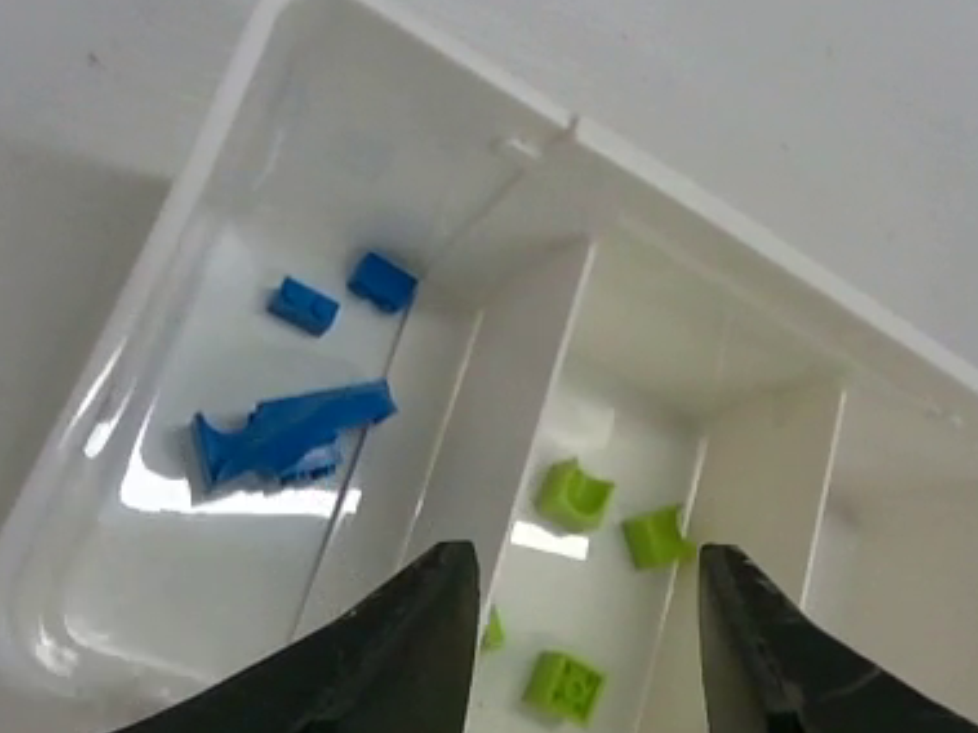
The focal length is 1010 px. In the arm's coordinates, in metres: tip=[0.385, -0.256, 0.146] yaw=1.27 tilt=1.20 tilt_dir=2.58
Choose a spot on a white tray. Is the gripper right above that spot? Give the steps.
White tray: pixel (610, 321)
Where the gripper would land: (327, 623)
Error right in the picture ≈ 0.064 m
Error up in the picture ≈ 0.084 m
Picture right, in the arm's axes = (cos(yaw), sin(yaw)) = (cos(1.27), sin(1.27)) = (0.296, 0.955)
Picture up, in the arm's axes = (-sin(yaw), cos(yaw)) = (-0.955, 0.296)
Move = error right · picture right + error up · picture up = 0.064 · (0.296, 0.955) + 0.084 · (-0.955, 0.296) = (-0.061, 0.086) m
New position = tip + move = (0.385, -0.256) + (-0.061, 0.086) = (0.324, -0.170) m
Length of the move = √((-0.061)² + 0.086²) = 0.105 m
Lined up (within 0.02 m)? 0.105 ≥ 0.02, so no
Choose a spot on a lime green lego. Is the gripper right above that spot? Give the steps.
Lime green lego: pixel (563, 690)
Where the gripper would land: (327, 623)
Error right in the picture ≈ 0.063 m
Error up in the picture ≈ -0.018 m
Picture right, in the arm's axes = (cos(yaw), sin(yaw)) = (cos(1.27), sin(1.27)) = (0.296, 0.955)
Picture up, in the arm's axes = (-sin(yaw), cos(yaw)) = (-0.955, 0.296)
Move = error right · picture right + error up · picture up = 0.063 · (0.296, 0.955) + (-0.018) · (-0.955, 0.296) = (0.036, 0.055) m
New position = tip + move = (0.385, -0.256) + (0.036, 0.055) = (0.421, -0.201) m
Length of the move = √(0.036² + 0.055²) = 0.066 m
Lined up (within 0.02 m)? 0.066 ≥ 0.02, so no
